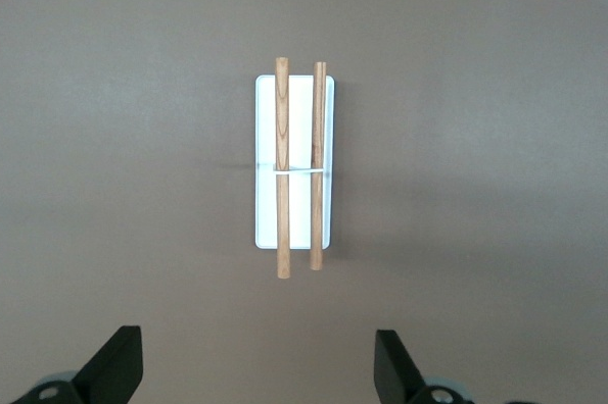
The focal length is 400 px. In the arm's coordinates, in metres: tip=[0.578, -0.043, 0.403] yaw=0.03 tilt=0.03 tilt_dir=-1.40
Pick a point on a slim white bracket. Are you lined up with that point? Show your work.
Slim white bracket: at (297, 193)
Spot straight below the gripper: (273, 227)
Offset right in the image ~ 0.031 m
Offset up in the image ~ 0.029 m
Image right, in the arm's axes = (cos(yaw), sin(yaw)) = (cos(0.03), sin(0.03)) = (1.000, 0.030)
Image up, in the arm's axes = (-sin(yaw), cos(yaw)) = (-0.030, 1.000)
Move = offset right * image right + offset up * image up = 0.031 * (1.000, 0.030) + 0.029 * (-0.030, 1.000) = (0.030, 0.030) m
Goal = tip + move = (0.578, -0.043) + (0.030, 0.030) = (0.608, -0.013) m
Length of the move = sqrt(0.030**2 + 0.030**2) = 0.042 m
Lined up (within 0.02 m)? 0.042 >= 0.02, so no
